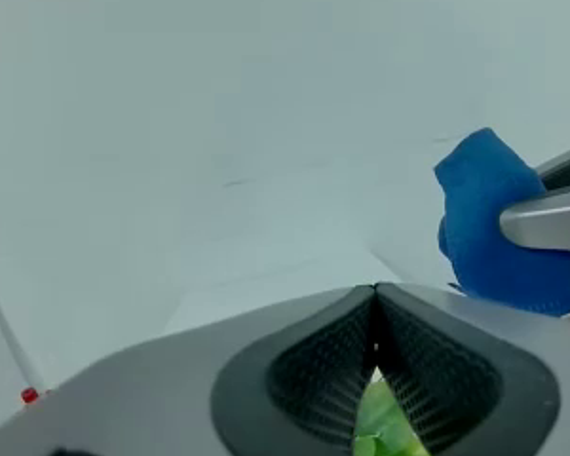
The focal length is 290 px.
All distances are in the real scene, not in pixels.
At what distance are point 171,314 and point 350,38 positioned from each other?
3.723 feet

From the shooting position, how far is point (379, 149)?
915 millimetres

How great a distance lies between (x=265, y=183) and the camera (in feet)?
3.08

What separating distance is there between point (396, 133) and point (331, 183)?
29.0 centimetres

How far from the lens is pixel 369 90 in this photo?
2.845ft

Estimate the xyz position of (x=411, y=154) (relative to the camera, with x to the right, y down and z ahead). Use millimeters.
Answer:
(442, -249, 920)

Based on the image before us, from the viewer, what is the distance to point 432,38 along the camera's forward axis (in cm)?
81.6

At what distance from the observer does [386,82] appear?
2.823 feet

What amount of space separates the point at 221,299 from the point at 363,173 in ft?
2.10

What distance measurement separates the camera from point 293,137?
90.6 centimetres

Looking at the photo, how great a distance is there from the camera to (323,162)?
924mm

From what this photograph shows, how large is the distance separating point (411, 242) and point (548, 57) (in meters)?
1.14

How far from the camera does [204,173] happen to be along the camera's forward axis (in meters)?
0.93

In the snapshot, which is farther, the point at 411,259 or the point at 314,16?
the point at 411,259

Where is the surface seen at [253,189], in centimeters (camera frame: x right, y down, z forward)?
(-10.3, -12.3, 94.3)

